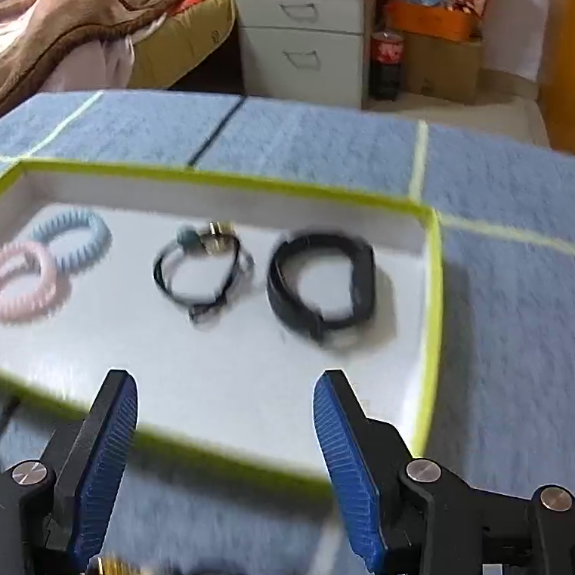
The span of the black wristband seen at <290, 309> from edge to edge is 5.0 cm.
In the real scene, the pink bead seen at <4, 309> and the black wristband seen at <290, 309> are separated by 15.5 cm, point to point.
